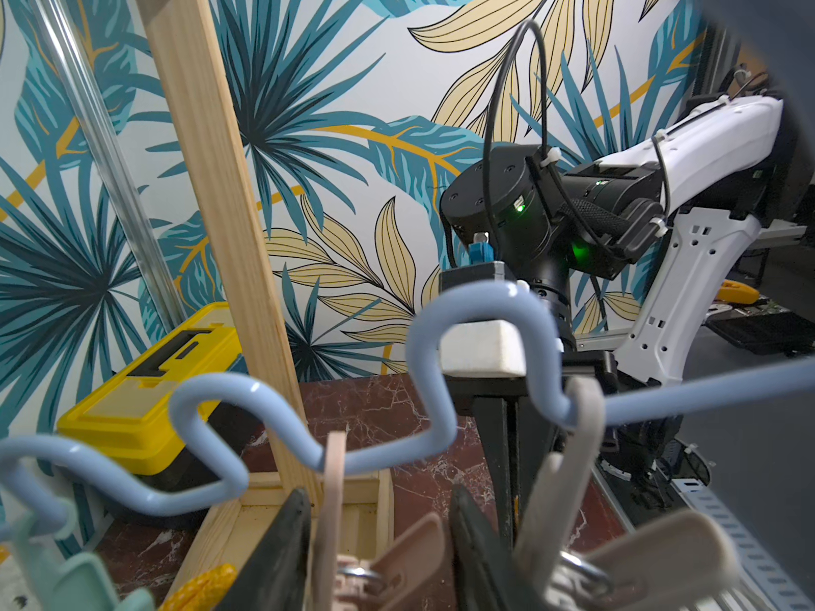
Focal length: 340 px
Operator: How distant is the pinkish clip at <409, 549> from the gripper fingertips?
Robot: 1.4 centimetres
